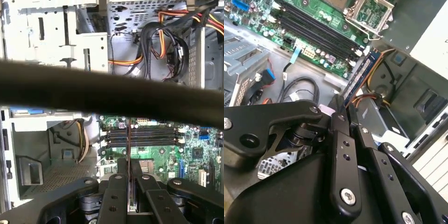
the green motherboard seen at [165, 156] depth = 37 centimeters
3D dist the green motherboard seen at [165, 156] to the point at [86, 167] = 16 centimeters
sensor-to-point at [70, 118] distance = 22 centimeters
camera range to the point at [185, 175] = 37 centimeters
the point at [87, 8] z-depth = 22 centimeters
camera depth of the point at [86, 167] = 34 centimeters
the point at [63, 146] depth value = 39 centimeters
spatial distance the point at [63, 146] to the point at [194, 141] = 27 centimeters
